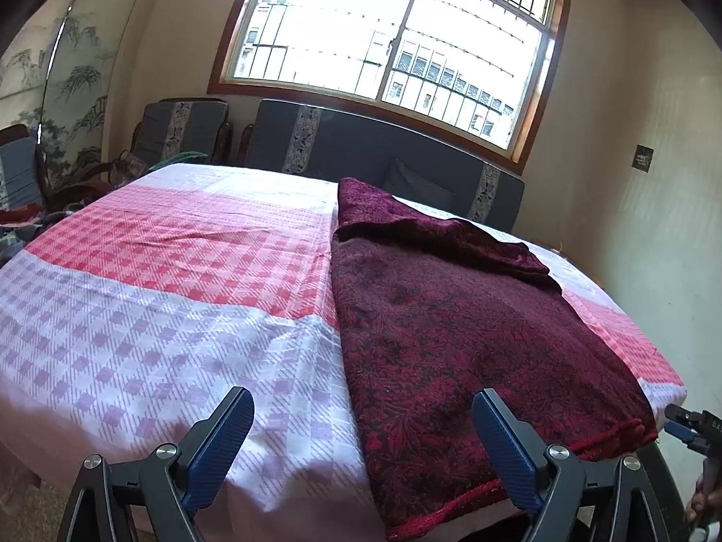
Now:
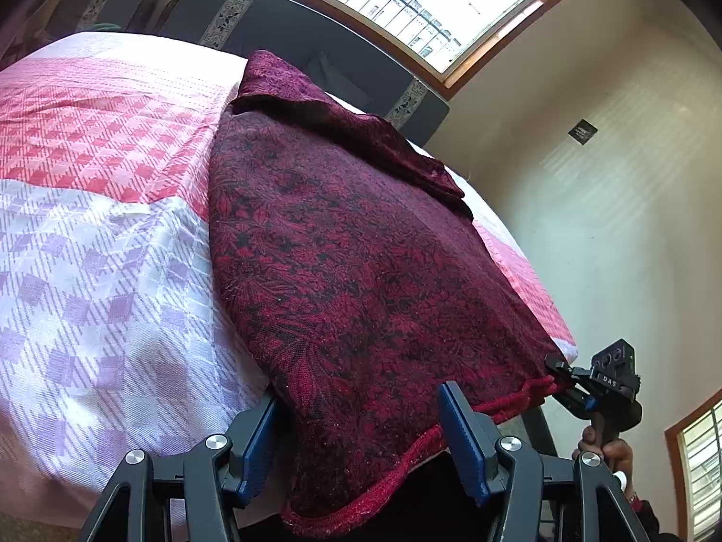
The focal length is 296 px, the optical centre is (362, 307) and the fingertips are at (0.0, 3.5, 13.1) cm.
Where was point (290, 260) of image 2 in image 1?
[398, 360]
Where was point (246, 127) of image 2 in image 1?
[353, 253]
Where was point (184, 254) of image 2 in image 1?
[325, 354]
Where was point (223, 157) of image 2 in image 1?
[342, 281]
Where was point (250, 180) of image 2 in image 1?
[366, 297]
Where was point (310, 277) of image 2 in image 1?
[411, 373]
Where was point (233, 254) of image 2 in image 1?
[360, 353]
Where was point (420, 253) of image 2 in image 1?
[510, 333]
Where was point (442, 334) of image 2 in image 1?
[532, 395]
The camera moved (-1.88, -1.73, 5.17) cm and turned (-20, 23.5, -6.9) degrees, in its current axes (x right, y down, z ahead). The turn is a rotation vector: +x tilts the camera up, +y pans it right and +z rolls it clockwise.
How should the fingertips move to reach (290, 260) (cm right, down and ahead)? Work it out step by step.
Same point in image 1: (398, 360)
Lens distortion: too large to triangulate
Estimated depth ≈ 14.0 cm
Right of the camera = (x - centre x) * depth / focal length = (290 - 362) * 14.0 / 296 = -3.4 cm
Down from the camera = (y - centre y) * depth / focal length = (260 - 307) * 14.0 / 296 = -2.2 cm
Offset = (right, down, depth) - fingertips = (-3.4, -2.2, 14.0) - (0.0, 3.5, 13.1) = (-3.4, -5.7, 0.9) cm
If I closed now, would that point be between the fingertips? no
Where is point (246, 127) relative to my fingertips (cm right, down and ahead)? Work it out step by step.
Same point in image 1: (353, 253)
Lens distortion: too large to triangulate
Estimated depth ≈ 20.0 cm
Right of the camera ≈ -9.7 cm
Down from the camera ≈ -15.1 cm
Offset = (right, down, depth) - fingertips = (-9.7, -15.1, 20.0) - (0.0, 3.5, 13.1) = (-9.7, -18.6, 6.9) cm
If I closed now, would that point be between the fingertips? no
